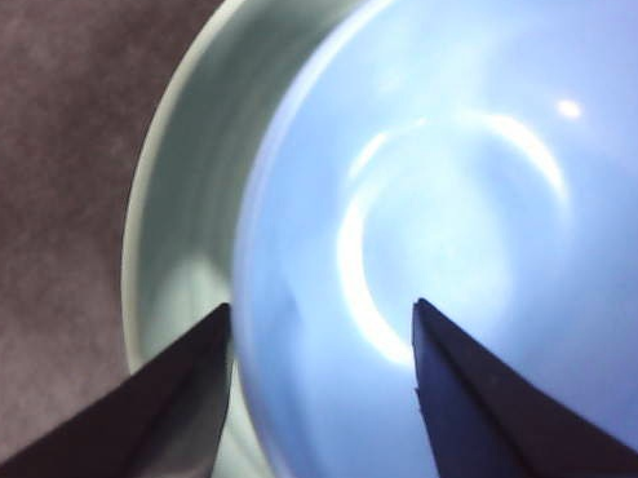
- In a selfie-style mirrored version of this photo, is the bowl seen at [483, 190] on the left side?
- yes
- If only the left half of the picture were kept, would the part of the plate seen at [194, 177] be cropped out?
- no
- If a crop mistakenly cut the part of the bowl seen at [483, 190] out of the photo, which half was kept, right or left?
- left
